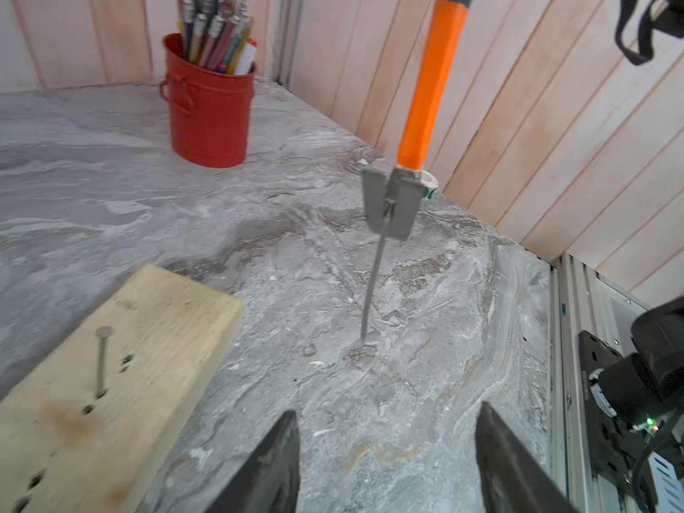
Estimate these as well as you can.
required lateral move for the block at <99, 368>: Left
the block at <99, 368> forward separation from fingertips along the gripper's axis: 6.4 centimetres
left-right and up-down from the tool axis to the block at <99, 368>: 16.4 centimetres left and 4.9 centimetres down
